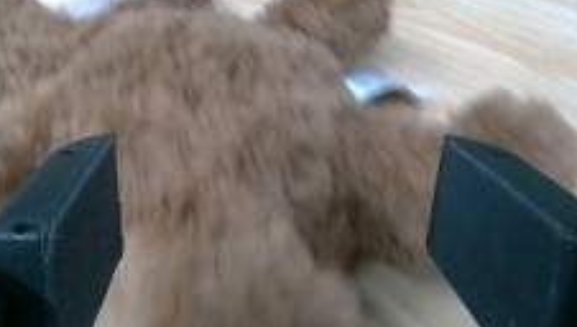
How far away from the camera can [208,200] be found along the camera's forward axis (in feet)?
0.582

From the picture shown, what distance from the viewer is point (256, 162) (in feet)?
0.623

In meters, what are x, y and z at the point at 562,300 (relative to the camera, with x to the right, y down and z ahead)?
(0.035, 0.017, 0.076)

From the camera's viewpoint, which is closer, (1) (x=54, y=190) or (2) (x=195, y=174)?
(1) (x=54, y=190)

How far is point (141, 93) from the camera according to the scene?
200 mm

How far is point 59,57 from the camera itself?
0.233 meters

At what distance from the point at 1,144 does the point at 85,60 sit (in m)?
0.046

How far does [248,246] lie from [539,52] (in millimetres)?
240

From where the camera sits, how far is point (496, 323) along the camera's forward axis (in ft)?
0.293

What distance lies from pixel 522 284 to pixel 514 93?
25.4cm

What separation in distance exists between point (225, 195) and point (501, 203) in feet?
0.346

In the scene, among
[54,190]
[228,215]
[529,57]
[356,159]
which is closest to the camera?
[54,190]

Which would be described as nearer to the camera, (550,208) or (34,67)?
(550,208)

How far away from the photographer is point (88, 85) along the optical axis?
0.204 meters

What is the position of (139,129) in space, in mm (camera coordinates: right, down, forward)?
(-53, -12, 192)

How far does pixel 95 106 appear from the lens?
0.199 meters

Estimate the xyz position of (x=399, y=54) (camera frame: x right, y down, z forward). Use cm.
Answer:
(6.5, -6.5, 33.9)

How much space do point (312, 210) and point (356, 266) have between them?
0.230 ft

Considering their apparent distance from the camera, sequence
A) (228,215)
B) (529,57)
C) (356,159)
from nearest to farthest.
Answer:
(228,215), (356,159), (529,57)

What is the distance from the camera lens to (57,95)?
0.668 feet

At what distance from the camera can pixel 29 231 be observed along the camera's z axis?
0.227 ft
